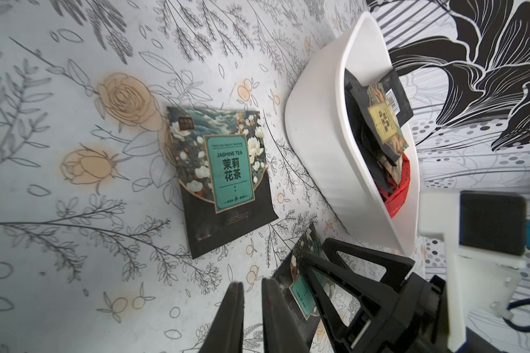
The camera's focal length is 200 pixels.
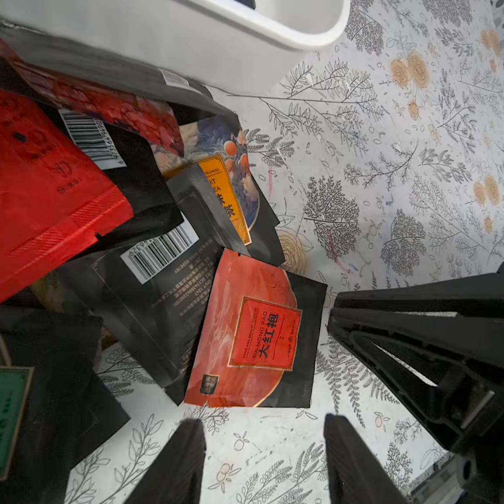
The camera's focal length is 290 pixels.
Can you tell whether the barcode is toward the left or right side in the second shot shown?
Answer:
Left
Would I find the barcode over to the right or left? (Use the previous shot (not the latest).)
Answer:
Right
